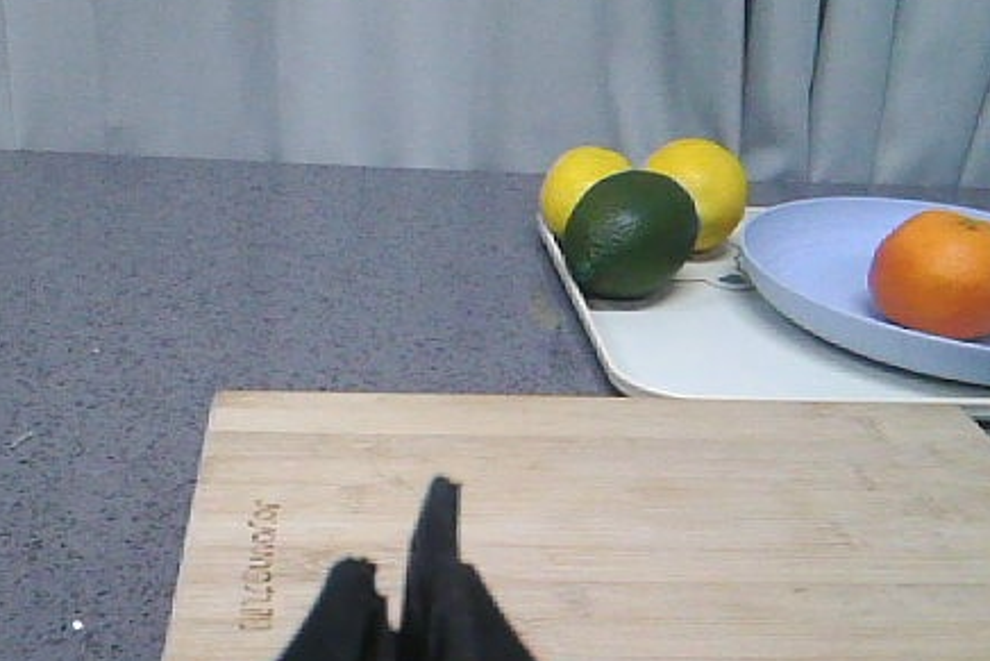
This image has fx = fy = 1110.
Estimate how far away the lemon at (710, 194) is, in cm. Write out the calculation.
Physical span ≈ 6.6 cm
Opposite edges: (680, 138), (731, 232)
Span in pixels = sqrt((731 - 680)^2 + (232 - 138)^2) = 107 px
Distance from the camera = focal length * physical span / span in pixels = 1110 * 6.6 / 107 = 68.5 cm
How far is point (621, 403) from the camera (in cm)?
48.6
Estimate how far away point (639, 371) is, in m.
0.549
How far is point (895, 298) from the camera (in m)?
0.572
